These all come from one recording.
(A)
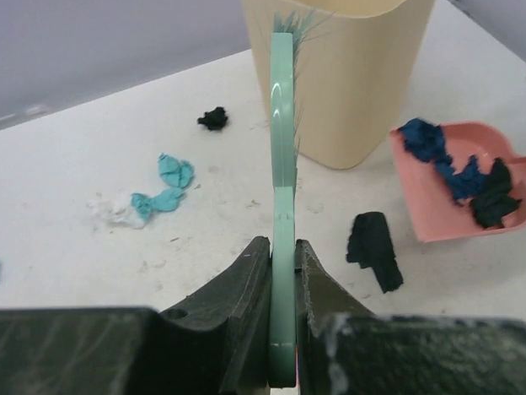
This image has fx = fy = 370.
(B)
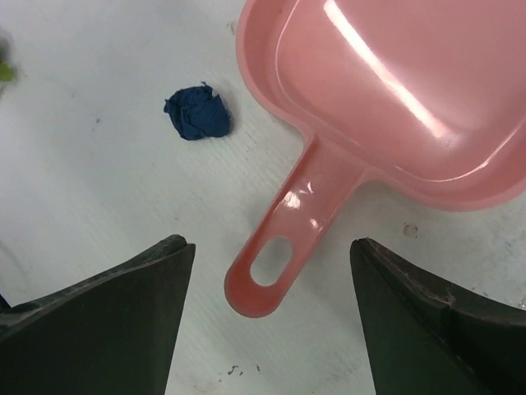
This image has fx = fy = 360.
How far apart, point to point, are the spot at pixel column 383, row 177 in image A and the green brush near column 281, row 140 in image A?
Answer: ~0.462 metres.
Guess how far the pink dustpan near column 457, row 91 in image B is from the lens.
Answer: ~0.159 metres.
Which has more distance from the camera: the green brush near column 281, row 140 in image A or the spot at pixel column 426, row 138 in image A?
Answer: The spot at pixel column 426, row 138 in image A.
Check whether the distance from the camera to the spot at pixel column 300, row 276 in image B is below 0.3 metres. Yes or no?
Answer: Yes.
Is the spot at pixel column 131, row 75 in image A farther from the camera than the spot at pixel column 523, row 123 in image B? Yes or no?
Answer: Yes.
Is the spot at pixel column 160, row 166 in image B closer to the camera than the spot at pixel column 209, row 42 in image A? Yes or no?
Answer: Yes.
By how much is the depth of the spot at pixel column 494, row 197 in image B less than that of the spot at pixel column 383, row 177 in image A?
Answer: 0.416 metres.
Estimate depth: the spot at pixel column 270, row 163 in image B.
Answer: ~0.189 metres.
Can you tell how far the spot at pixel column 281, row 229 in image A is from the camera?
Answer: ~0.121 metres.
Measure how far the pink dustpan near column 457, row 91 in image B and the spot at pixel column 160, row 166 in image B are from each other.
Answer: ~0.159 metres.
